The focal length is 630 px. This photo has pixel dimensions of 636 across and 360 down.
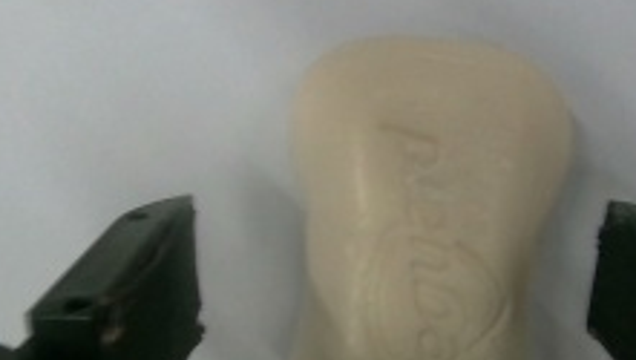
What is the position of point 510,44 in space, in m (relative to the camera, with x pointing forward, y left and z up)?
(0.137, -0.042, 0.029)

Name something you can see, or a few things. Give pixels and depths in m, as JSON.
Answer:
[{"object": "cream soap bar", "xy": [421, 300], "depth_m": 0.096}]

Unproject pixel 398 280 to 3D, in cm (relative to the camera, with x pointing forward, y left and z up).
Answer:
(9.7, -1.3, -1.6)

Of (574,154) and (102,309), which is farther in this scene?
(574,154)

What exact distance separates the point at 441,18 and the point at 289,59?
0.113 feet

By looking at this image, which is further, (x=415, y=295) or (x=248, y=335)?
(x=248, y=335)

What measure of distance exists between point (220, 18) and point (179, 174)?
0.116 feet

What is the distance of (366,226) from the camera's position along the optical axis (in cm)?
10.0

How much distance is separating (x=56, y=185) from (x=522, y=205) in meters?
0.096

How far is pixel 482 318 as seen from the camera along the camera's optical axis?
0.096 metres

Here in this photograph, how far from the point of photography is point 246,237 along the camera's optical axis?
0.132 m

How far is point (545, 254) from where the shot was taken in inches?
5.10

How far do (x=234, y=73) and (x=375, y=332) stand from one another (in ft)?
0.223

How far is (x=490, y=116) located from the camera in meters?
0.103

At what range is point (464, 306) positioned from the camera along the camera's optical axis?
9.6 centimetres

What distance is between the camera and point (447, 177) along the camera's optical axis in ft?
0.327

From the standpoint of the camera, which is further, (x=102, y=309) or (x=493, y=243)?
(x=493, y=243)

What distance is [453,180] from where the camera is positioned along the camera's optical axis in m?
0.100
